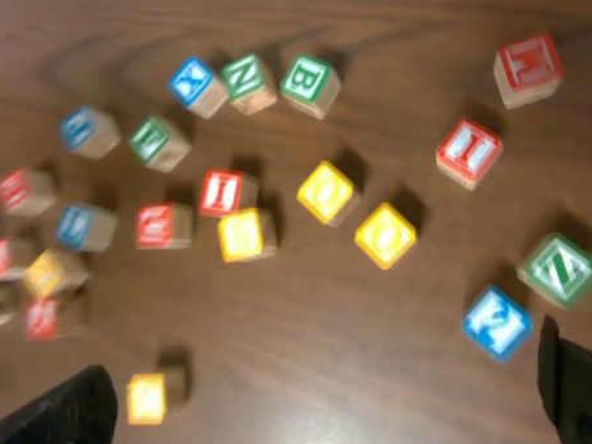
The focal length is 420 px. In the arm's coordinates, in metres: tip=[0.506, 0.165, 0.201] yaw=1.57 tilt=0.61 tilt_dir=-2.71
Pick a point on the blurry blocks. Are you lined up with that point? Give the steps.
Blurry blocks: pixel (55, 271)
Where the gripper would land if lowered straight down: (398, 316)
Error right in the picture ≈ -0.281 m
Error up in the picture ≈ 0.030 m
Picture right, in the arm's axes = (cos(yaw), sin(yaw)) = (cos(1.57), sin(1.57)) = (0.001, 1.000)
Picture up, in the arm's axes = (-sin(yaw), cos(yaw)) = (-1.000, 0.001)
Move = error right × picture right + error up × picture up = -0.281 × (0.001, 1.000) + 0.030 × (-1.000, 0.001) = (-0.030, -0.281) m
Goal = tip + move = (0.506, 0.165) + (-0.030, -0.281) = (0.476, -0.116) m
Distance to move = √((-0.030)² + (-0.281)²) = 0.283 m
Lined up (within 0.02 m)? 0.283 ≥ 0.02, so no
